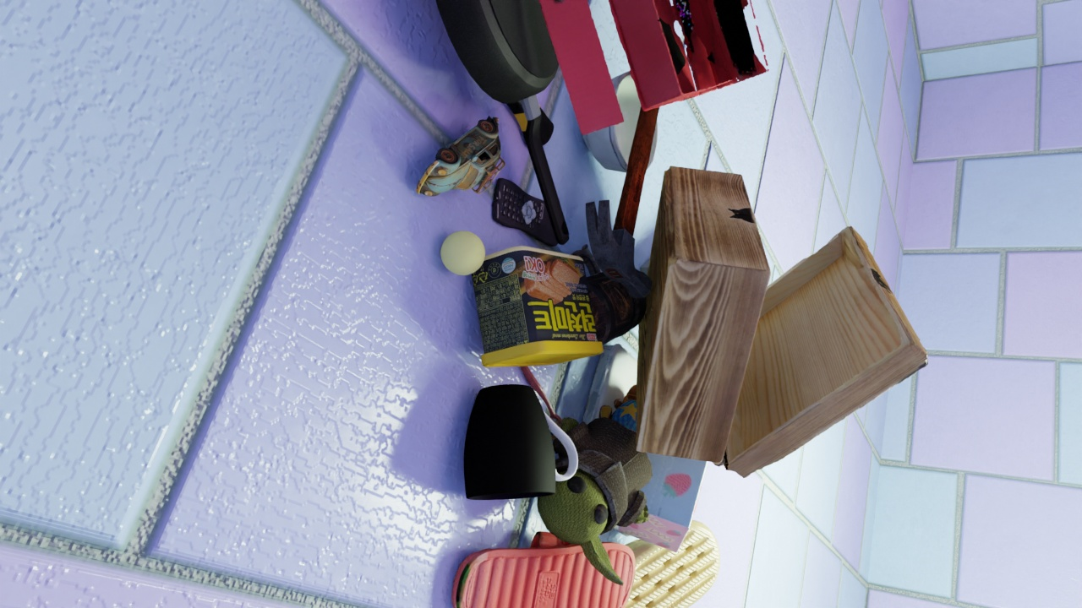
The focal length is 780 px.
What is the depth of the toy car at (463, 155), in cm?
68.8
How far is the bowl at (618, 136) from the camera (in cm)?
90.9
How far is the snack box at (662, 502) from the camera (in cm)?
92.7
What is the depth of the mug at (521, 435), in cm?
73.6
